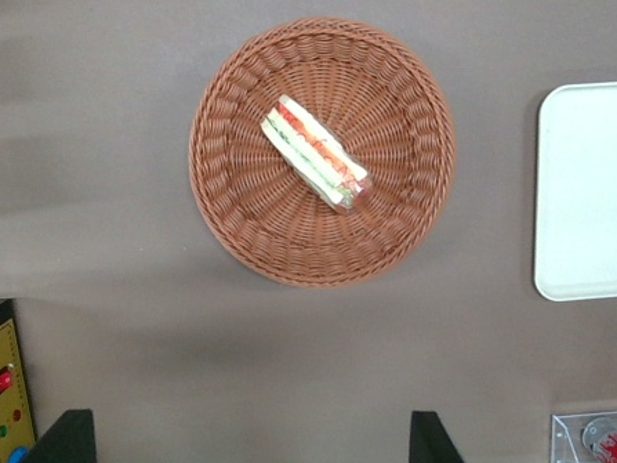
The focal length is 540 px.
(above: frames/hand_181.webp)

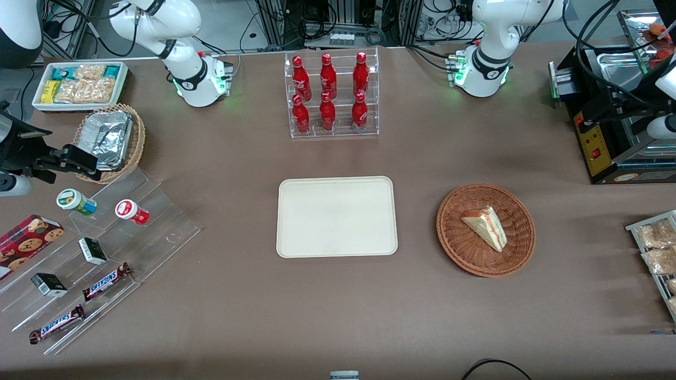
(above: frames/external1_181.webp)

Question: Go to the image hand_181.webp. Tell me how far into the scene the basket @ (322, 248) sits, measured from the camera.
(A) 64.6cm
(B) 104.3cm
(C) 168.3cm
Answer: A

